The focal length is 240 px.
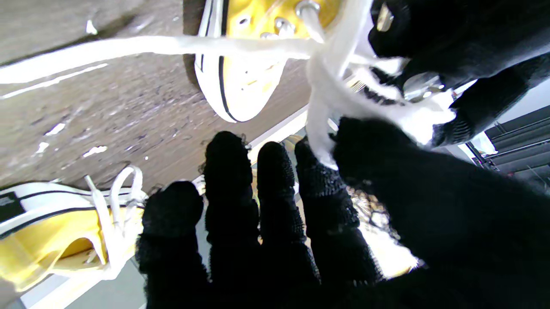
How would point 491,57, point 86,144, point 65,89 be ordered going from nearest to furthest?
point 491,57
point 65,89
point 86,144

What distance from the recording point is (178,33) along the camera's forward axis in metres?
0.153

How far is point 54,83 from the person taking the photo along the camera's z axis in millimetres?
125

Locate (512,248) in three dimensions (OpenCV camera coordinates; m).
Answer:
(0.047, 0.018, 0.045)

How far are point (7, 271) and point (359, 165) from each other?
8.95 inches

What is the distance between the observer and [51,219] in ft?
0.552

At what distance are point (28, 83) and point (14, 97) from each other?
1.1 centimetres

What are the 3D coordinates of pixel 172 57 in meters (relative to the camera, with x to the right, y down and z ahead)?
(-0.072, -0.073, 0.169)

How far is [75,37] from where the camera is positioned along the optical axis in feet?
0.372

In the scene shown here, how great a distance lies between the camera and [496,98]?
0.124 meters

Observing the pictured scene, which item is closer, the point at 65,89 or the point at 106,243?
the point at 65,89

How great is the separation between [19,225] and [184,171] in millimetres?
243

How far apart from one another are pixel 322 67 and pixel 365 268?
8.5cm

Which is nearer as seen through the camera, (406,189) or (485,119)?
(406,189)

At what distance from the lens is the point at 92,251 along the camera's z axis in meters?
0.211

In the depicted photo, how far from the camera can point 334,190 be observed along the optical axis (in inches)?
4.23

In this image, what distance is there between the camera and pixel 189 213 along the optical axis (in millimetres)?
91

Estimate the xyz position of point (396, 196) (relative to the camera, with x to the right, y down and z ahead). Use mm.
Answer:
(34, 10, 65)

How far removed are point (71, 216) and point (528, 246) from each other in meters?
0.253

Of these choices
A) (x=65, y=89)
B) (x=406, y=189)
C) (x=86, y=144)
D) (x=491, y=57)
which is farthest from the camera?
(x=86, y=144)

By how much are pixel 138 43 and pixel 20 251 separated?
6.20 inches

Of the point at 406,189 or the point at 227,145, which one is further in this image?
the point at 227,145

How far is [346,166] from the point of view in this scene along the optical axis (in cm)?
8.0
